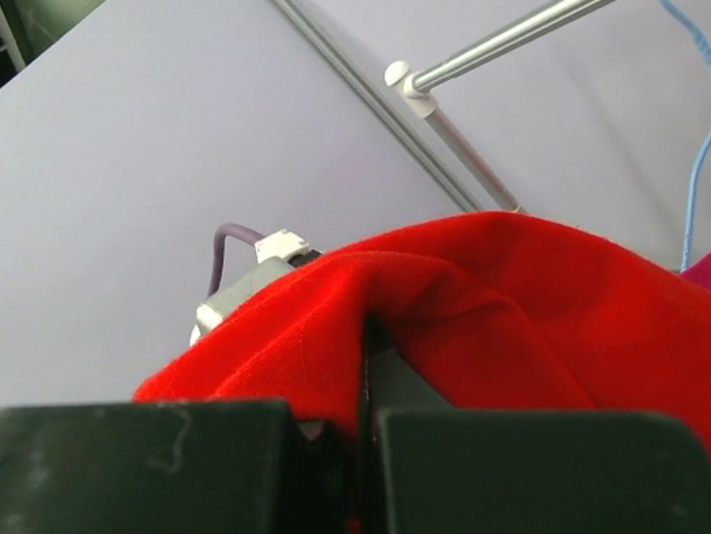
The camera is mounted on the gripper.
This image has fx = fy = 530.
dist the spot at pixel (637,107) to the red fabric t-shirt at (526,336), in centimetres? 65.9 cm
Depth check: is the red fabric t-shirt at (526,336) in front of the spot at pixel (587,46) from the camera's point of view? yes
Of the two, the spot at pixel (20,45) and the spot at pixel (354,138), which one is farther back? the spot at pixel (20,45)
